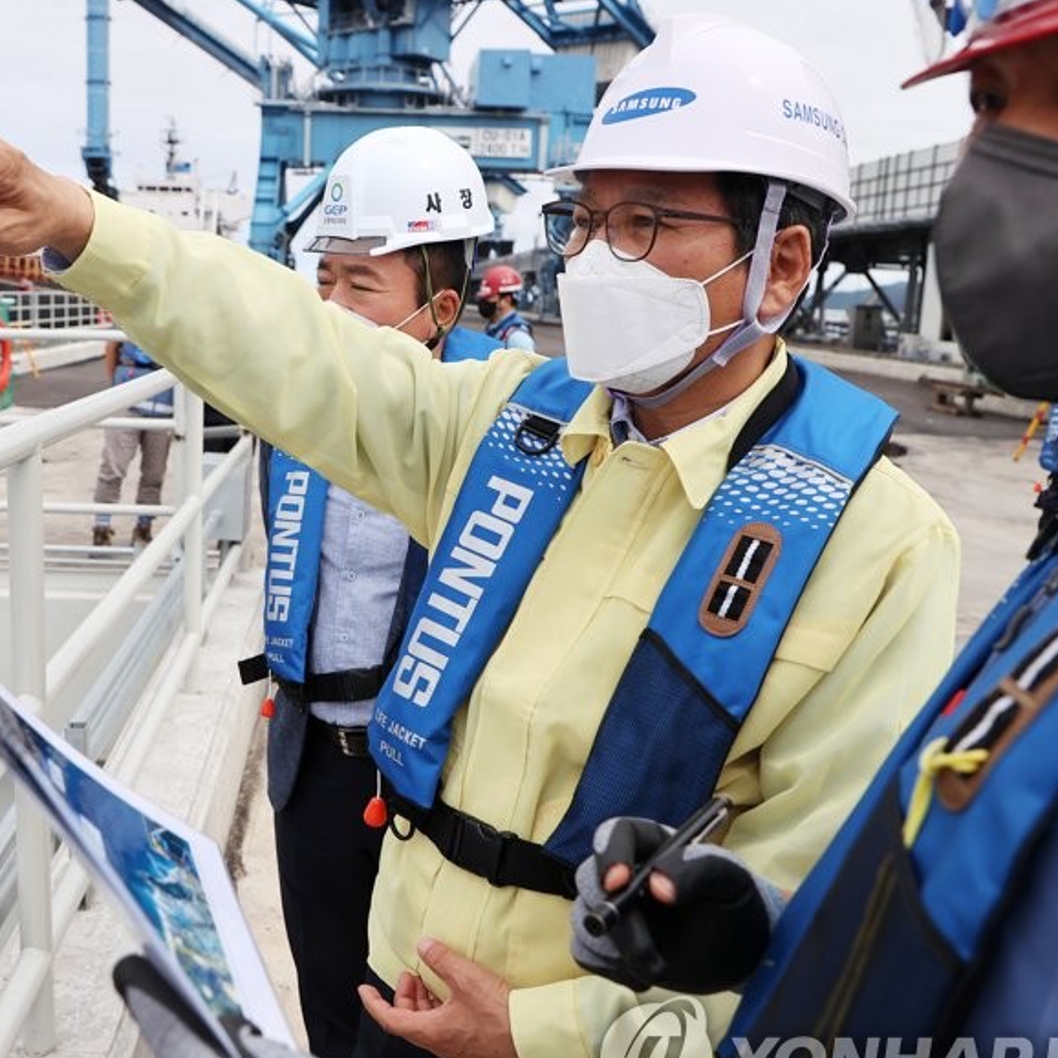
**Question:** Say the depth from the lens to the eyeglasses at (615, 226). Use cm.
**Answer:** 129.6 cm

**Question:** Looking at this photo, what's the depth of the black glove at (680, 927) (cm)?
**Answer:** 96.6 cm

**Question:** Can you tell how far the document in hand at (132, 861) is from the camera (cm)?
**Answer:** 81.5 cm

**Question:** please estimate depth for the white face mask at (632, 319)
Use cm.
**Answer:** 125.7 cm

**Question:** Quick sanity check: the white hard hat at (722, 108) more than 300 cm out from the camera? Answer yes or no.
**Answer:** no

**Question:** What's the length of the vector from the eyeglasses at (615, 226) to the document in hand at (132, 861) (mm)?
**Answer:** 797 mm

